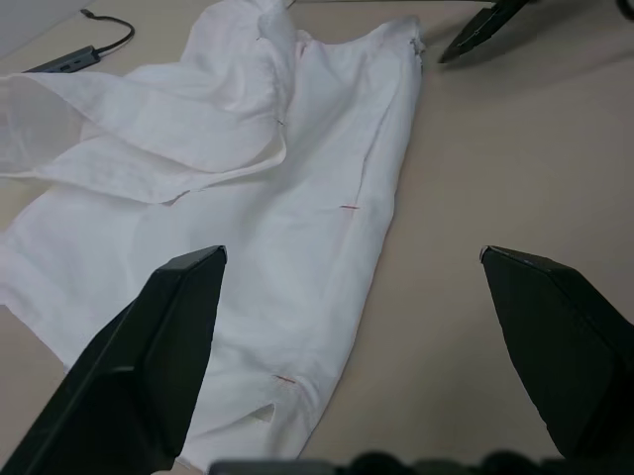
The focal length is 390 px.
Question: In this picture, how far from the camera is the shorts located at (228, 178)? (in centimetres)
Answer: 25.5

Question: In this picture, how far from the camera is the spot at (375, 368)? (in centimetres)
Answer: 17.4

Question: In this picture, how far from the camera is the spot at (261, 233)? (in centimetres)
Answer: 23.0

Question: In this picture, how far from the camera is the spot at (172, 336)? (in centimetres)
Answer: 6.7

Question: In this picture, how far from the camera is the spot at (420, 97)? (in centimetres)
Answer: 30.2

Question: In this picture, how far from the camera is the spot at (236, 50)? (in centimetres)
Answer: 37.0

